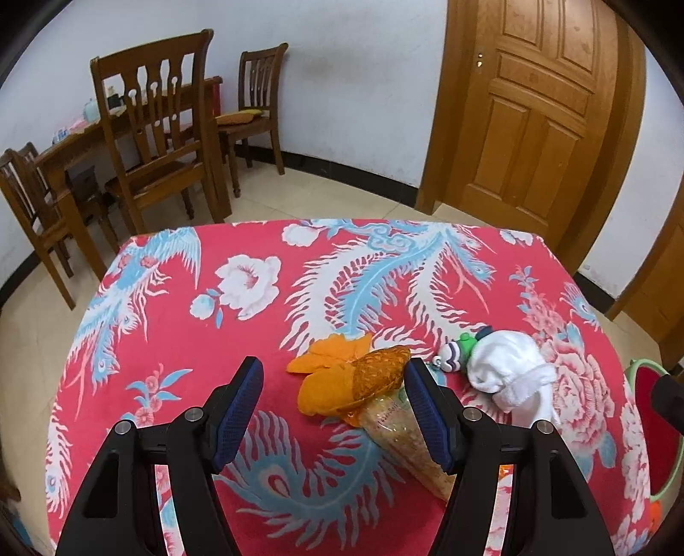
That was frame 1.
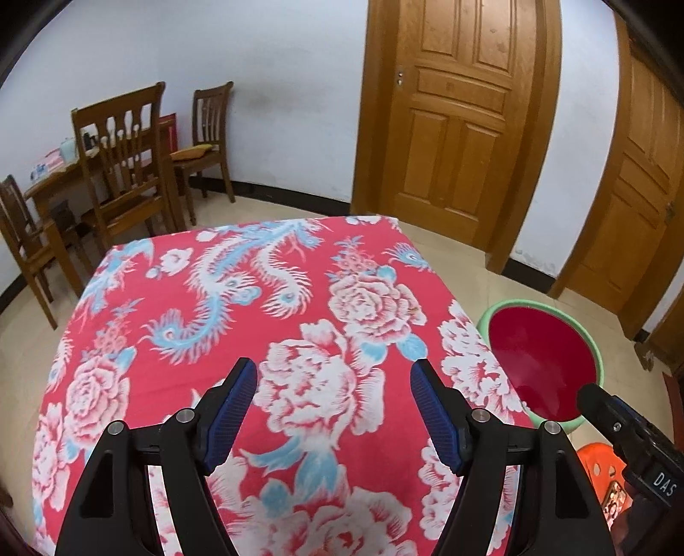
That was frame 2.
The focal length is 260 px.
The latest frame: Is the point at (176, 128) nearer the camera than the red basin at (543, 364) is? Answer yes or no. No.
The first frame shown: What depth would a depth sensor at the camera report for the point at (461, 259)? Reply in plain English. The point at (461, 259) is at a depth of 9.9 in.
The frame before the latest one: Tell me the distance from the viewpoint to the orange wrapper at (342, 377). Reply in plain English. The depth of the orange wrapper at (342, 377) is 4.6 in.
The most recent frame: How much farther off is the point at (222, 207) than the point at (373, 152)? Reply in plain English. The front-to-back separation from the point at (373, 152) back to the point at (222, 207) is 16.5 in.
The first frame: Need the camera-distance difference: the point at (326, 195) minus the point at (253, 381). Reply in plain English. Subtracting the depth of the point at (253, 381) from that of the point at (326, 195) gives 53.5 in.
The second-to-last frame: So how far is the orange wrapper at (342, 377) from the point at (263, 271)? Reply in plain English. The segment joining the orange wrapper at (342, 377) and the point at (263, 271) has a length of 5.5 in.
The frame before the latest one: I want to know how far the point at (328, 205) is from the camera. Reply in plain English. The point at (328, 205) appears at a camera distance of 54.6 in.
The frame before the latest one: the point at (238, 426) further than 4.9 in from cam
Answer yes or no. No.
